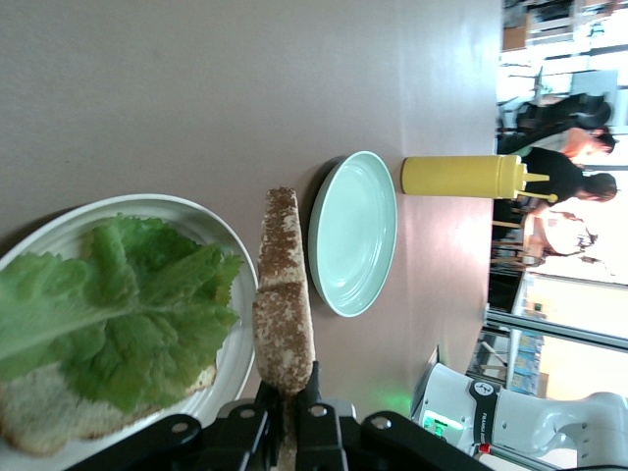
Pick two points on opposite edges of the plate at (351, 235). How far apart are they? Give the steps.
Actual size: about 19.9 cm
Edge pixels: (339, 314), (366, 152)
Apparent size = sqrt((366 - 339)^2 + (314 - 152)^2) = 164 px
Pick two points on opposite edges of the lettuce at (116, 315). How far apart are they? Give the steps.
Actual size: about 10.8 cm
Edge pixels: (107, 400), (127, 217)
Apparent size = sqrt((127 - 107)^2 + (400 - 217)^2) = 184 px
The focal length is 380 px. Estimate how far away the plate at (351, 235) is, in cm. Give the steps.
Depth = focal length * actual size / apparent size = 380 * 19.9 / 164 = 46.1 cm
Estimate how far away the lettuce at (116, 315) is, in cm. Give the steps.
Depth = focal length * actual size / apparent size = 380 * 10.8 / 184 = 22.3 cm
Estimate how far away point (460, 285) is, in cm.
107.0
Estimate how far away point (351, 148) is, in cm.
48.1
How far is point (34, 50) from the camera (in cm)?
19.7
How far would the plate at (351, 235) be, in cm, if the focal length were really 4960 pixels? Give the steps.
Depth = focal length * actual size / apparent size = 4960 * 19.9 / 164 = 601.9 cm
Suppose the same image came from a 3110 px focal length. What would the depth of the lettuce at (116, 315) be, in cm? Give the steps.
Depth = focal length * actual size / apparent size = 3110 * 10.8 / 184 = 182.5 cm
